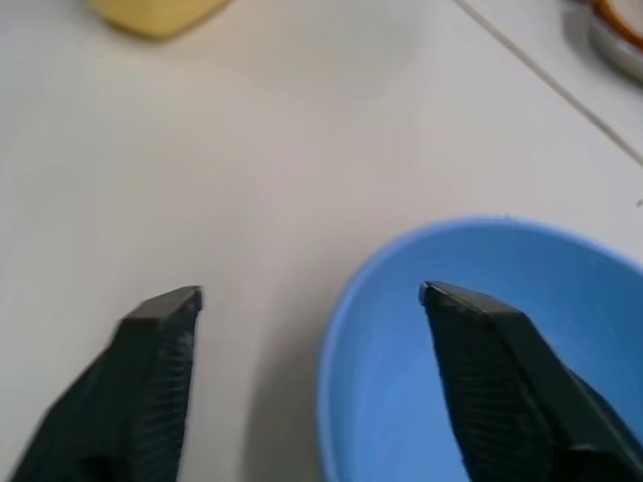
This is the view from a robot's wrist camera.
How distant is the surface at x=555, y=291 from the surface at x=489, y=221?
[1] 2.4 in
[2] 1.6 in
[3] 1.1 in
[2] 1.6 in

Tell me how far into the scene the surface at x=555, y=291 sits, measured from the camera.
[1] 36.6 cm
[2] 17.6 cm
[2] 17.6 cm

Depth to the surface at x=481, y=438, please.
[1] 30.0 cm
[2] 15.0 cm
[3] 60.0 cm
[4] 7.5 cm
[4] 7.5 cm

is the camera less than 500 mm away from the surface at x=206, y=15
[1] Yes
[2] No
[1] Yes

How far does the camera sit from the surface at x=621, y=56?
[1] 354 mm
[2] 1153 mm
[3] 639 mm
[1] 354 mm

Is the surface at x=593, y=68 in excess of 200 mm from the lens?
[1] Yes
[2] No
[1] Yes

